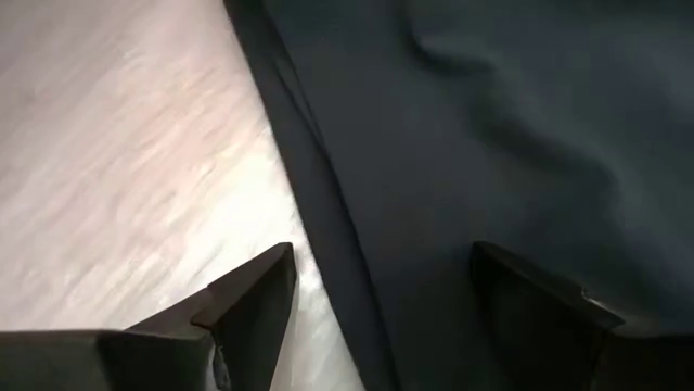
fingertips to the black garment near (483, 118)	2.4 inches
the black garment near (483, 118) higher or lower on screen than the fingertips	higher
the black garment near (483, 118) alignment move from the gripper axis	1.4 inches right, 1.6 inches up
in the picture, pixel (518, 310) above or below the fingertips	below
